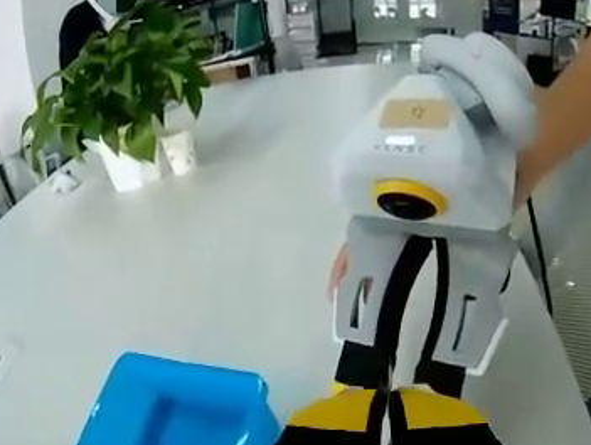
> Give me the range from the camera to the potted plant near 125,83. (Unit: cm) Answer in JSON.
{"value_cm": 46.0}
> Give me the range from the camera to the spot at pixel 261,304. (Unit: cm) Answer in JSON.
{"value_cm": 32.8}
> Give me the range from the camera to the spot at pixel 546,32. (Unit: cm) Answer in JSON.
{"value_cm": 363.7}
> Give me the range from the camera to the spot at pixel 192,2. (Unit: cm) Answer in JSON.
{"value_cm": 491.2}
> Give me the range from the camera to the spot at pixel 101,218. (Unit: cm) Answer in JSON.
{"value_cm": 57.6}
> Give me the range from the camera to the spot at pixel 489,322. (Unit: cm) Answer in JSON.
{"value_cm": 13.5}
